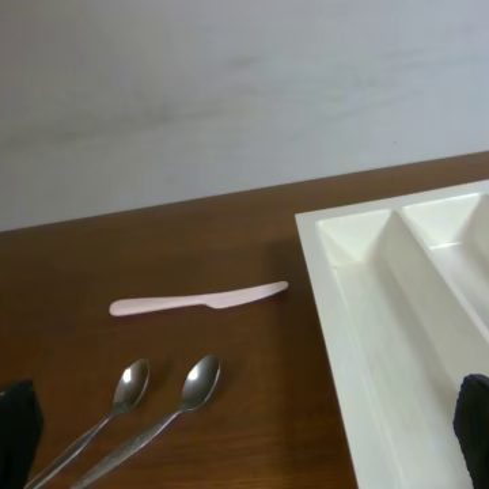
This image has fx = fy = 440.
Do we move right or left to line up with the spoon at (203, 375)? -> left
Going 50 cm along the direction the fingers point: short of the pale plastic knife at (128, 306) still? -> no
Which side would I find the pale plastic knife at (128, 306) on relative to my fingers, left or right? -> left
Is the gripper going to be short of the spoon at (203, 375) even after moving 22 cm in the direction it points? -> no
